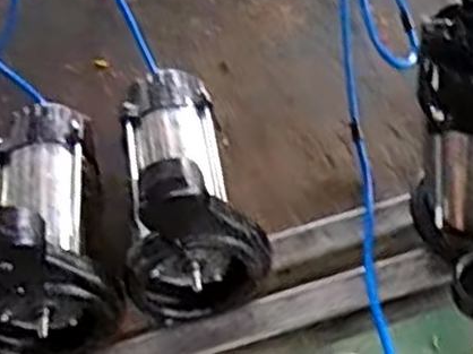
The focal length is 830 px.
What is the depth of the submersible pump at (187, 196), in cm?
74.7
